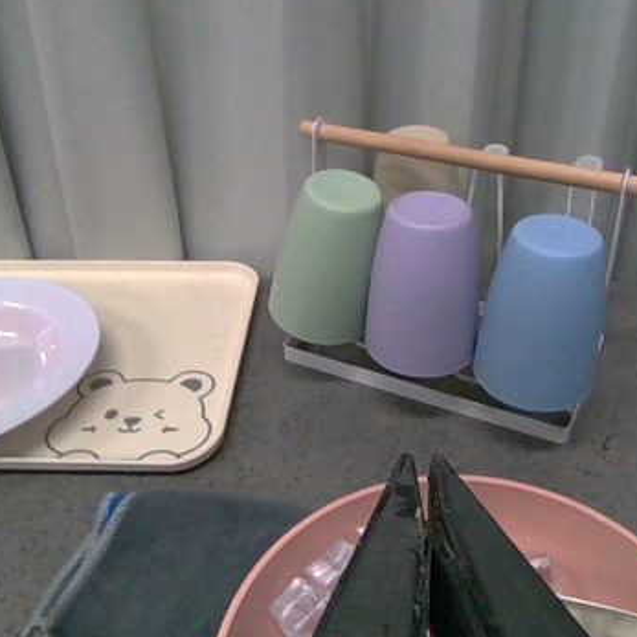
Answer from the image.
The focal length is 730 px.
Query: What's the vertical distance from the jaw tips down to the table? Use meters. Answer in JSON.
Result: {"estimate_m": 0.281}
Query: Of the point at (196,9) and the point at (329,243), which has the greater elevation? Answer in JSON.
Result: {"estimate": "point at (196,9)"}
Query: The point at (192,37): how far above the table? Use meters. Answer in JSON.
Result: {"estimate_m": 0.225}
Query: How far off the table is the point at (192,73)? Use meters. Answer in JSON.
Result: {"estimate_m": 0.194}
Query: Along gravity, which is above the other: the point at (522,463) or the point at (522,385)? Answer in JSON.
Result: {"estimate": "point at (522,385)"}
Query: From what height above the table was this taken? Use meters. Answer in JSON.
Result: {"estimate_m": 0.354}
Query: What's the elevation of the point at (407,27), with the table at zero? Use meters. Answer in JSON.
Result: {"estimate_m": 0.229}
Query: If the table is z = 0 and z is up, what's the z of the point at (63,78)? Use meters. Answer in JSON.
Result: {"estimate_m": 0.199}
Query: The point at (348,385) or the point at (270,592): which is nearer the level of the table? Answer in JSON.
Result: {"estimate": "point at (348,385)"}
